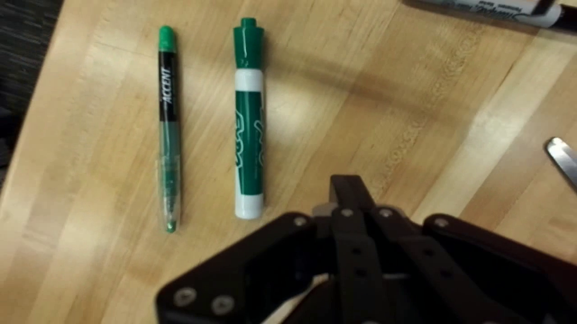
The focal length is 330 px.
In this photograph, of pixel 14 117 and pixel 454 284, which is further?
pixel 14 117

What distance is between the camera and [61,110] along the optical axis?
22.8cm

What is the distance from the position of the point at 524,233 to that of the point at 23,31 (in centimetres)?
178.4

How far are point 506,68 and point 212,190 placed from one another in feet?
0.665

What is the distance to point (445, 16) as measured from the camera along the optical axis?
19.6 cm

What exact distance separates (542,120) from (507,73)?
3.7 centimetres

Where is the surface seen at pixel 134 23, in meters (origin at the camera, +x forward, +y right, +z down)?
(0.211, -0.099, -0.090)

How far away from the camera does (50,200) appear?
24.4 cm

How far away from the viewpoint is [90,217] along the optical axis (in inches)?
9.62

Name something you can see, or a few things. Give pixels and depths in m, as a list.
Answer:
- slim green-and-black plastic highlighter [169, 130]: 0.216 m

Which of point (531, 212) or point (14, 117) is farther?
point (14, 117)

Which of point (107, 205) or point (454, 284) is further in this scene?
point (107, 205)

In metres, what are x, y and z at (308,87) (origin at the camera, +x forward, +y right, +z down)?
(0.211, 0.012, -0.048)

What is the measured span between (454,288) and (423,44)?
0.163m

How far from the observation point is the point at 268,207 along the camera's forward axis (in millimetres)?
231

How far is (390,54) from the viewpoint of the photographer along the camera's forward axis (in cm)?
20.3

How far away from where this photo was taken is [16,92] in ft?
4.677

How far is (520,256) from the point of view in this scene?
3.97 inches
